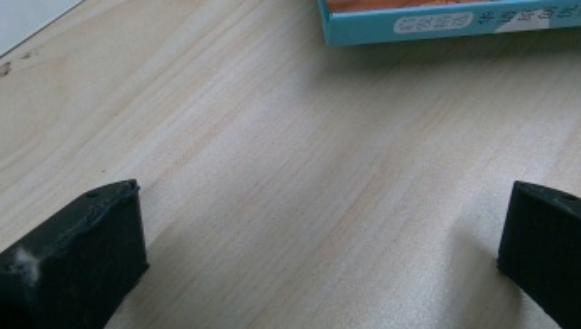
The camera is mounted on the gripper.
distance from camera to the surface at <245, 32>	133 millimetres
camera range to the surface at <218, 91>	121 millimetres
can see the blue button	NO
